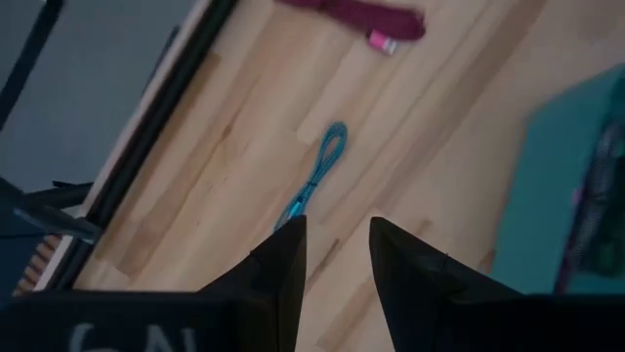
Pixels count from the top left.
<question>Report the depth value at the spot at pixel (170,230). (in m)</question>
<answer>0.38 m.</answer>
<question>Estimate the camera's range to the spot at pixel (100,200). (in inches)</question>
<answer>15 in.</answer>
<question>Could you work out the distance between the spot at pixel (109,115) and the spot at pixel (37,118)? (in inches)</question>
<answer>13 in.</answer>
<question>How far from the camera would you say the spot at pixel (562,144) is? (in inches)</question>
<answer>10 in.</answer>
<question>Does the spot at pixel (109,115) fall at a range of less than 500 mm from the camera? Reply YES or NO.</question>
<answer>NO.</answer>
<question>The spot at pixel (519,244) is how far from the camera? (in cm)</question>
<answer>30 cm.</answer>
